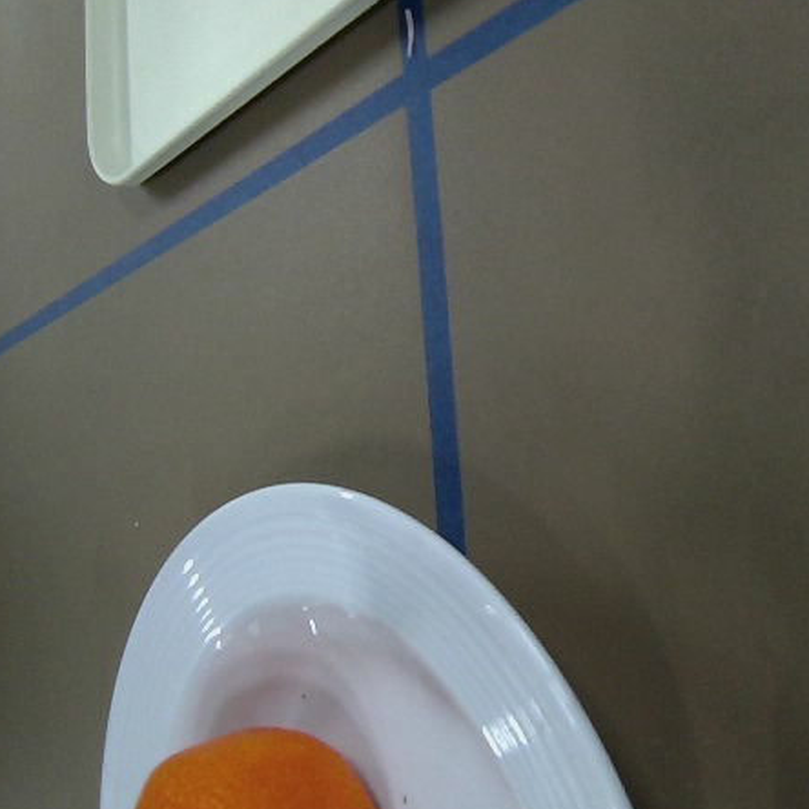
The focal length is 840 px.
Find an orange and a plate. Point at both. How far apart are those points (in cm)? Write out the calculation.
Orange: at (257, 797), depth ≈ 21.2 cm
Plate: at (310, 611), depth ≈ 23.1 cm
Difference across the image ≈ 4.4 cm
Depth difference = 23.1 - 21.2 = 1.9 cm
Straight-line distance = √(difference across the image² + depth difference²) = √(4.4² + 1.9²) = 4.8 cm
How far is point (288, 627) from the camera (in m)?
0.242
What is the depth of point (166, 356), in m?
0.350
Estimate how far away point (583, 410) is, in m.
0.204
